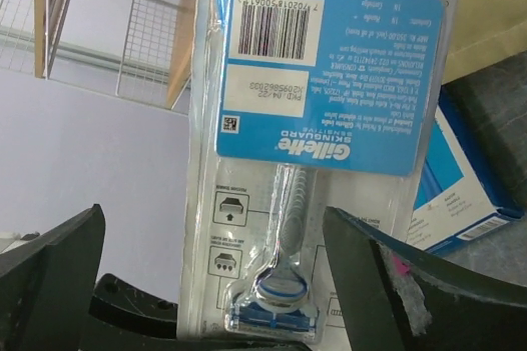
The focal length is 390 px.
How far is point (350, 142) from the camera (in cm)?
15.6
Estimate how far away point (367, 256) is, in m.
0.11
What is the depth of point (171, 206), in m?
0.90
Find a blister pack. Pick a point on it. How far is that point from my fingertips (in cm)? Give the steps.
Where the fingertips would meet: pixel (213, 216), depth ≈ 14.9 cm
Blister pack: pixel (319, 61), depth ≈ 15.0 cm
Ahead = object depth - fingertip depth = 15.0 - 14.9 = 0.1 cm
Right of the fingertips ≈ 4.0 cm
Down from the fingertips ≈ -5.9 cm
Straight-line distance = √(ahead² + right² + down²) = √(0.1² + 4.0² + (-5.9)²) = 7.1 cm
